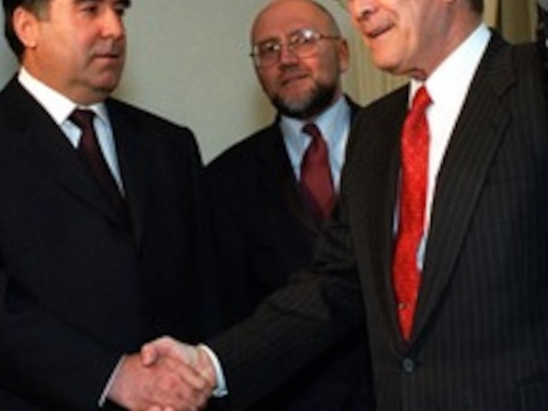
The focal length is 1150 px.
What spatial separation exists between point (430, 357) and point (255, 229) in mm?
1290

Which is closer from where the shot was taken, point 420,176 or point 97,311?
point 420,176

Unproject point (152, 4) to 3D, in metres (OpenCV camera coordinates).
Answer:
(-0.47, -0.77, 4.41)

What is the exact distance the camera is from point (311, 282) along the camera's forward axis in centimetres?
250

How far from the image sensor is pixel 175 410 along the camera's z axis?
95.6 inches

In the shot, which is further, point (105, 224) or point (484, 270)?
point (105, 224)

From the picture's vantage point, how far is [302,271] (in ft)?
8.35

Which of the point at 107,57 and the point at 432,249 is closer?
the point at 432,249

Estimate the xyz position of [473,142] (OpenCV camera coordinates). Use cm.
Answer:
(35, -11, 202)

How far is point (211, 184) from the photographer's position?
3365 mm

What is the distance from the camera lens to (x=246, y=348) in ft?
8.17

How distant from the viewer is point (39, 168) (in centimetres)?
258

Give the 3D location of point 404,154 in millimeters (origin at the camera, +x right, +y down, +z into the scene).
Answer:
(250, -97, 2199)

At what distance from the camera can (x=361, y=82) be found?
4478 mm

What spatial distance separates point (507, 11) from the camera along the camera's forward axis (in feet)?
12.6

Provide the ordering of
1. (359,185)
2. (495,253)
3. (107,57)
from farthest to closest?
(107,57) → (359,185) → (495,253)

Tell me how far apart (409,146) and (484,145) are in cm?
22

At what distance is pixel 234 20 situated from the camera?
4.65 m

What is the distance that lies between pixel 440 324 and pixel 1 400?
1.00m

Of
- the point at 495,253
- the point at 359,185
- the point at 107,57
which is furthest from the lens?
the point at 107,57

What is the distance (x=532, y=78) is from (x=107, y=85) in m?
1.18

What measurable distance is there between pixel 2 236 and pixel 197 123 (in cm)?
205

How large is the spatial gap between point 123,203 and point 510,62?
3.27ft
